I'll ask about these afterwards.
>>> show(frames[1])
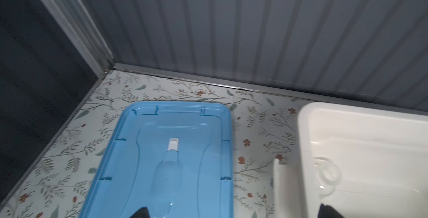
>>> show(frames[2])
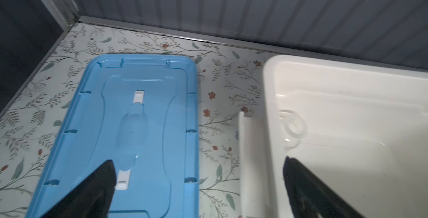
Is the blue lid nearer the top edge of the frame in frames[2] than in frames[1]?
Yes
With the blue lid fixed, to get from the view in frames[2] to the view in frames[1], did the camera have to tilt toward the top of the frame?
Yes
